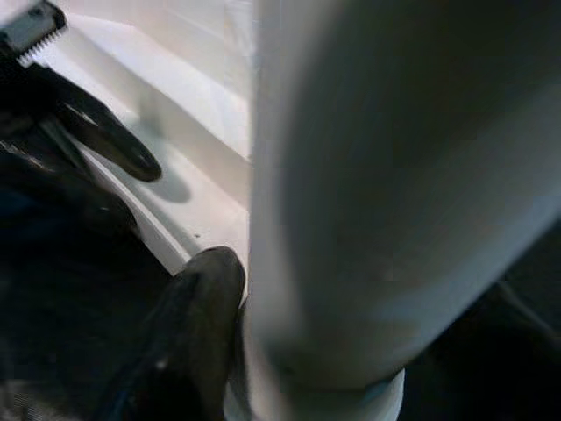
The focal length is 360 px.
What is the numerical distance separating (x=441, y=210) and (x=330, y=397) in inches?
1.58

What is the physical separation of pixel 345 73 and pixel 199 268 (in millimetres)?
50

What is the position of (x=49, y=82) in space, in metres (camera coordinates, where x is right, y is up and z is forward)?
(-0.116, 0.062, 0.174)

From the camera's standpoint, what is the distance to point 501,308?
6.0 centimetres

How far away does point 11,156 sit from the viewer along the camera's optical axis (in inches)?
6.12

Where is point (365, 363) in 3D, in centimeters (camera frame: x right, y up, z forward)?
(1.5, -2.7, 6.1)

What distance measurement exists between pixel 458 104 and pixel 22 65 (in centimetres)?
19.7

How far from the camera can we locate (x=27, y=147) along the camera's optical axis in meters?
0.166

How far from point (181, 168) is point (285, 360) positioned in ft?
0.579

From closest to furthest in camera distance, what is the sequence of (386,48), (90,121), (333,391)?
(386,48), (333,391), (90,121)

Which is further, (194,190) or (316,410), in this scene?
(194,190)

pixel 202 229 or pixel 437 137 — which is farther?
pixel 202 229

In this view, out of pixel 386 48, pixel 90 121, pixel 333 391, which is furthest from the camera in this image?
pixel 90 121

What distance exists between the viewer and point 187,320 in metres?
0.061

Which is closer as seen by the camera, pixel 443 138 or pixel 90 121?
pixel 443 138

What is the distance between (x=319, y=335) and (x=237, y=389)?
0.093ft

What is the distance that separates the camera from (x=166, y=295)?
69 millimetres

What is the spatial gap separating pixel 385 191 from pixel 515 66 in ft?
0.070

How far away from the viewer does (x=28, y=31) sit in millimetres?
162

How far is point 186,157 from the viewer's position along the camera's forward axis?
227 millimetres

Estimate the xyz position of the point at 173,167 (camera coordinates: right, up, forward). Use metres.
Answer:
(-0.066, 0.024, 0.218)

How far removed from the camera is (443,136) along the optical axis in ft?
0.153

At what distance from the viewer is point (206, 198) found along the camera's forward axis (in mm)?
208
